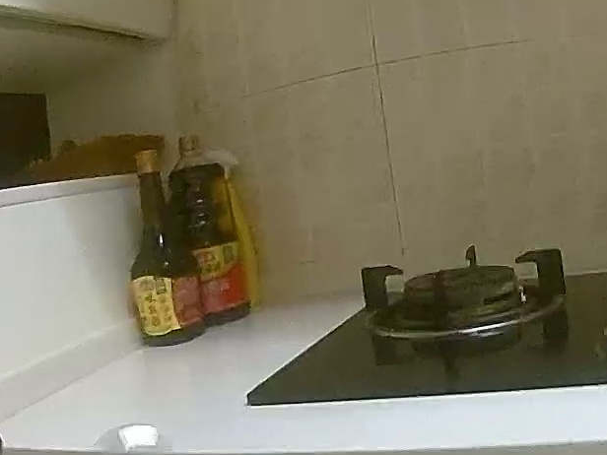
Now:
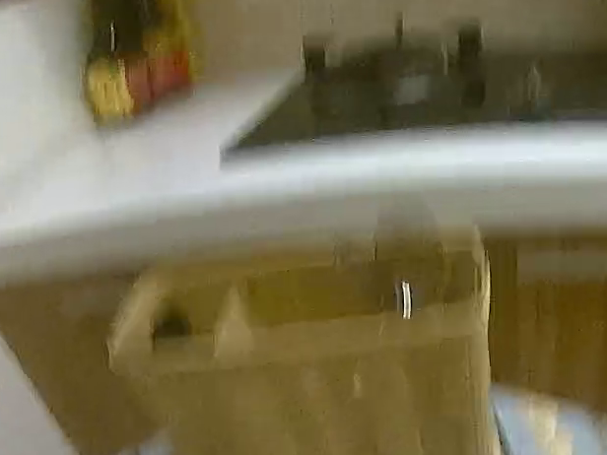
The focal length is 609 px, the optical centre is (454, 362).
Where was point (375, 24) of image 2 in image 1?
[447, 255]
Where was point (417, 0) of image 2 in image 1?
[491, 229]
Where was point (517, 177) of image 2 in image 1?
out of view
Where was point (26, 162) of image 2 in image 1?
[55, 366]
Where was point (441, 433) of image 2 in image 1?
out of view
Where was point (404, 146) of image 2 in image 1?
[466, 401]
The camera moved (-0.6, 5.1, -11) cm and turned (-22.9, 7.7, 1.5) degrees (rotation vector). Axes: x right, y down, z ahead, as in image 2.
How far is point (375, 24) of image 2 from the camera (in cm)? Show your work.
In image 1: (447, 255)
Lens distortion: too large to triangulate
Depth by eye ≈ 89.7 cm
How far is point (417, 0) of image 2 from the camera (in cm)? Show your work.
In image 1: (491, 229)
Lens distortion: too large to triangulate
Depth by eye ≈ 86.9 cm
